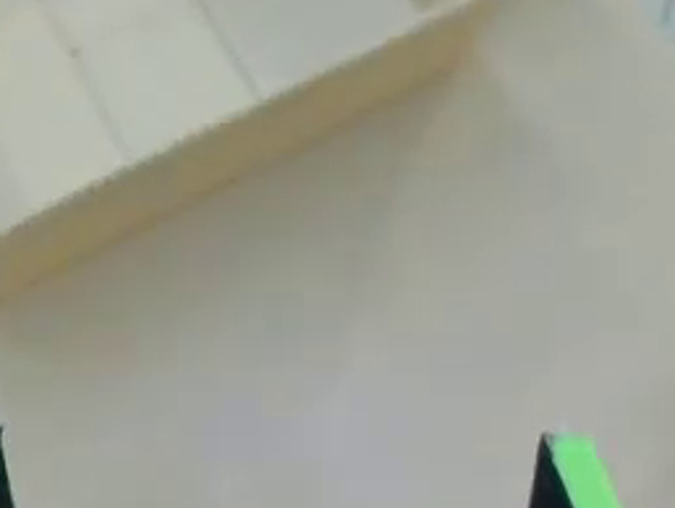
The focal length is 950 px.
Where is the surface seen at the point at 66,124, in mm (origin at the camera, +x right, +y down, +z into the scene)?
(-165, -79, 559)

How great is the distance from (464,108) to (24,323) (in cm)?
30.0

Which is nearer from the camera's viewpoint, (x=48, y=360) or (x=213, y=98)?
(x=48, y=360)

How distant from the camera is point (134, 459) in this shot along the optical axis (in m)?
0.512

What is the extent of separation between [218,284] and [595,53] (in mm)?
296

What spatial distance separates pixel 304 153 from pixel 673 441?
288mm

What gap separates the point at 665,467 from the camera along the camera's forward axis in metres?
0.547

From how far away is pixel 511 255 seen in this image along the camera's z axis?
57.1cm

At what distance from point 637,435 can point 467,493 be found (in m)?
0.112

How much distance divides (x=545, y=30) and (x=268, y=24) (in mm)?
187

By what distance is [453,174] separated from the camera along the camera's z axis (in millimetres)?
581

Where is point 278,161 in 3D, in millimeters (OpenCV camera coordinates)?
(-35, -56, 570)

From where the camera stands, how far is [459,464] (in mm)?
533

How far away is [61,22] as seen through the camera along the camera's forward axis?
0.577 m

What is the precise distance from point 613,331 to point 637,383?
0.116 ft

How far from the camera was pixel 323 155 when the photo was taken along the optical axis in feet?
1.884

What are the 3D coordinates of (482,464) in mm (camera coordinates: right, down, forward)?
(85, 121, 535)

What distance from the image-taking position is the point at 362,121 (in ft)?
1.914

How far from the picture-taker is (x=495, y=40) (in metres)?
0.610
